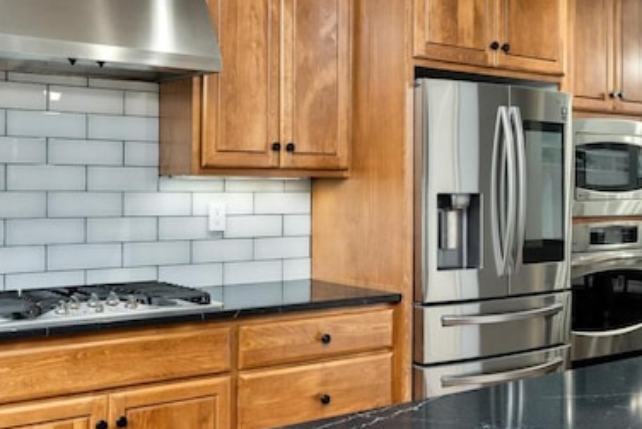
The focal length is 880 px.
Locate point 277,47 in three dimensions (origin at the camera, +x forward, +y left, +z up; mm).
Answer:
(3421, 171, 658)

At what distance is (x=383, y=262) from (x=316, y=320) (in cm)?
42

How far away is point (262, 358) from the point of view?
10.2ft

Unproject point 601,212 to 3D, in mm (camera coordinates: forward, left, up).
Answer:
(4139, -1330, 9)

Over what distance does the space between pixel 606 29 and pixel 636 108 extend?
17.0 inches

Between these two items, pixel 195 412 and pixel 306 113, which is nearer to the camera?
pixel 195 412

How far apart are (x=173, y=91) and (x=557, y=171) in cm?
168

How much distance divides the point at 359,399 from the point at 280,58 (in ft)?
4.42

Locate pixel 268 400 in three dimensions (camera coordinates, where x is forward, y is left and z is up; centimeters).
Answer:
(312, 18, -65)

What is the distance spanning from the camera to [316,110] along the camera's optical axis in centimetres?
353

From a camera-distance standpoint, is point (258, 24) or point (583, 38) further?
point (583, 38)

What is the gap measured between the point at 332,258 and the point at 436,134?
0.77 m

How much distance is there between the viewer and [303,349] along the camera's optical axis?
3208mm

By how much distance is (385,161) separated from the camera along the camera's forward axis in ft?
11.5

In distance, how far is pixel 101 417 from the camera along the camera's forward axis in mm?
2734

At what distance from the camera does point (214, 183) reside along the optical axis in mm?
3655

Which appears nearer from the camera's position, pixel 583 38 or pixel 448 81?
pixel 448 81

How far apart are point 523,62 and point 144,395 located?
2.12 m

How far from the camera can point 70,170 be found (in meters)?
3.28

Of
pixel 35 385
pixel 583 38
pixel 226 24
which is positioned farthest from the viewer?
pixel 583 38

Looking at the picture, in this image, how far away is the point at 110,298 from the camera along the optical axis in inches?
118

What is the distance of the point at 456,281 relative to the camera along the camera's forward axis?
3466 millimetres

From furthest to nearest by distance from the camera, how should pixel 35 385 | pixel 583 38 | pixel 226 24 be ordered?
1. pixel 583 38
2. pixel 226 24
3. pixel 35 385
